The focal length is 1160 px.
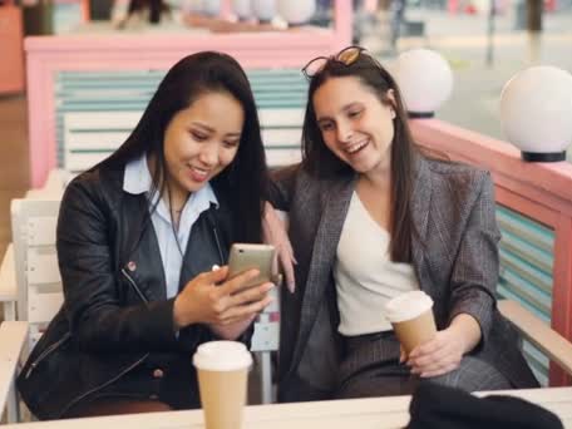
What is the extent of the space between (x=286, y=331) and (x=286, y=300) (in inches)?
3.0

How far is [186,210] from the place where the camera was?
8.14 ft

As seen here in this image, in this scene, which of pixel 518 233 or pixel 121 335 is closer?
pixel 121 335

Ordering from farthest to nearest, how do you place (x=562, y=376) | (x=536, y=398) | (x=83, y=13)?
(x=83, y=13) → (x=562, y=376) → (x=536, y=398)

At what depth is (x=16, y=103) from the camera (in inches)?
553

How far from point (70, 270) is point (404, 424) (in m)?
0.83

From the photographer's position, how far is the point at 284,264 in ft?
8.85

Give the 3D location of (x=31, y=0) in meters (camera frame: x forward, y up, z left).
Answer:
(16.62, 3.08, 3.66)

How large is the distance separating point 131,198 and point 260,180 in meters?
0.29

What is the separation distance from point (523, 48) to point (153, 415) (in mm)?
3417

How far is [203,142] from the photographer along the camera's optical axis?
235cm

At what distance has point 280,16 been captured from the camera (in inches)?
273

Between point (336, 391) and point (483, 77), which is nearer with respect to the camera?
point (336, 391)

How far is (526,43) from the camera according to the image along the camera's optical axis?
195 inches

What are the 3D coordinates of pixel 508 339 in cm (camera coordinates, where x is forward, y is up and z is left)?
(259, -28, -50)

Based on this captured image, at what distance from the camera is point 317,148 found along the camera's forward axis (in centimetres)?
274

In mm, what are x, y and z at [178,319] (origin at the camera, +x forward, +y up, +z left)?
(2214, -201, 206)

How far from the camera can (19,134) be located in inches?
433

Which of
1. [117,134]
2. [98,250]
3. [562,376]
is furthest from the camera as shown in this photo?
[117,134]

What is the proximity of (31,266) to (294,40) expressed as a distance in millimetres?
3080

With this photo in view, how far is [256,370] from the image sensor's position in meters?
4.61

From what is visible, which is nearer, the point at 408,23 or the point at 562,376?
the point at 562,376

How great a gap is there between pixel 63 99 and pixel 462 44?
1886mm
